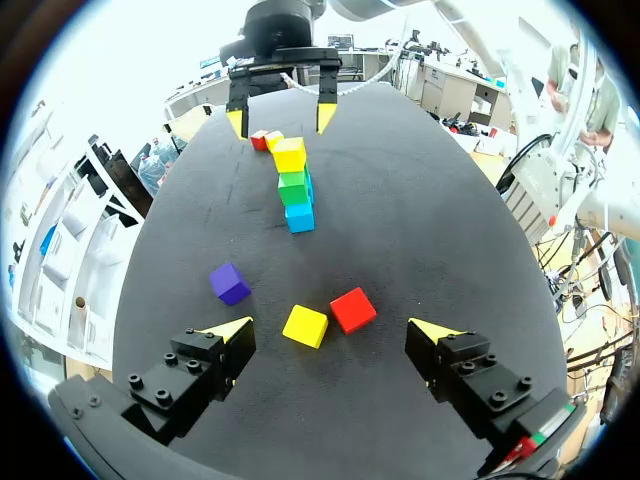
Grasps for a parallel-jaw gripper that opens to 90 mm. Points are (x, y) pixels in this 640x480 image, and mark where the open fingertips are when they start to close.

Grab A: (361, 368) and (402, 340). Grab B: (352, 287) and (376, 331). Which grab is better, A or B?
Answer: B

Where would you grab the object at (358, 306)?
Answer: [[340, 293], [364, 338]]

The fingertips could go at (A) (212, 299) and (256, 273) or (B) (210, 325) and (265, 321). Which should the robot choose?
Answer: A

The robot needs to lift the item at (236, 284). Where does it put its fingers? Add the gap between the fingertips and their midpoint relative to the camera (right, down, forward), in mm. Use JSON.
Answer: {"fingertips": [[215, 298], [252, 274]], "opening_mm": 54, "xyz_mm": [-108, 48, 217]}

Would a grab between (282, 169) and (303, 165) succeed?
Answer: No

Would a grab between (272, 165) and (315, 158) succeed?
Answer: Yes

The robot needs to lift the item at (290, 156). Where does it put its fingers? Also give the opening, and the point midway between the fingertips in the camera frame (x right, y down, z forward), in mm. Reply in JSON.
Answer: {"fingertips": [[266, 164], [320, 175]], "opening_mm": 77, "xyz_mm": [-45, -89, 234]}

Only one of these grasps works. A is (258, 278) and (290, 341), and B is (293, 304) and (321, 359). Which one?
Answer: B

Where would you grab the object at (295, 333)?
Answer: [[283, 318], [335, 339]]

